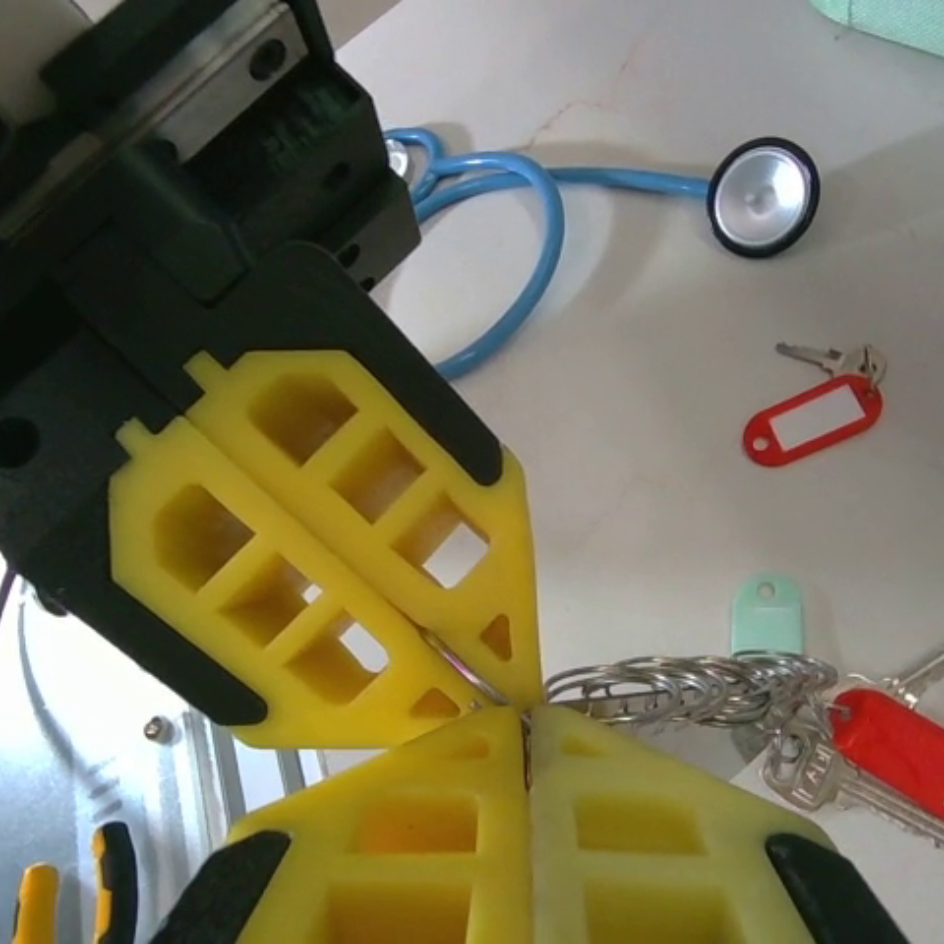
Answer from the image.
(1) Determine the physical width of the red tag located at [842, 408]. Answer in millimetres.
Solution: 22 mm.
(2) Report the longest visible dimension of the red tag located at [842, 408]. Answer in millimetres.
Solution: 49 mm.
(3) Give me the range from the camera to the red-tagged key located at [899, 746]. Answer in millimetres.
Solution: 221 mm.
